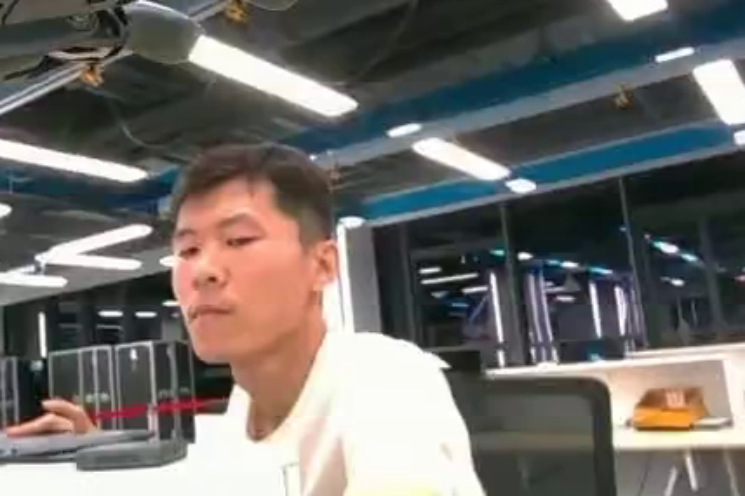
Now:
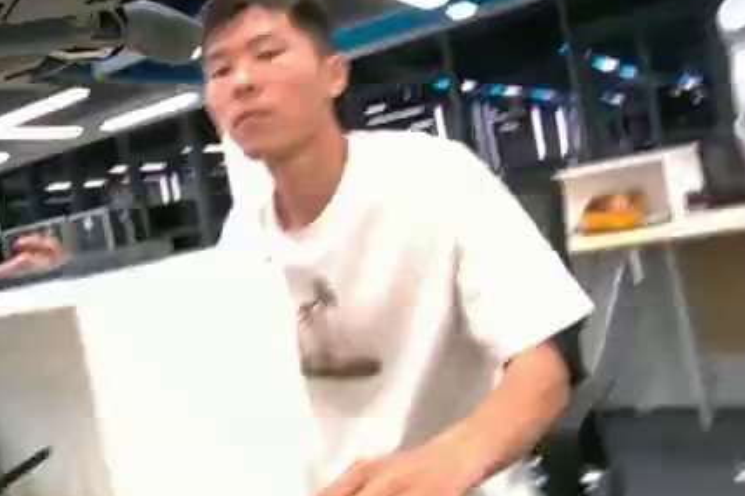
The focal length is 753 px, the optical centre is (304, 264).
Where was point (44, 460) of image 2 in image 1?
out of view
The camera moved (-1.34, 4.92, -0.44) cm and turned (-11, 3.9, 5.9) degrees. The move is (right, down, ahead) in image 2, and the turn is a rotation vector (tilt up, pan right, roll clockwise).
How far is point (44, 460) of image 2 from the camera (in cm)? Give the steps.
Same point in image 1: out of view, so can't triangulate
Estimated depth: about 75.5 cm
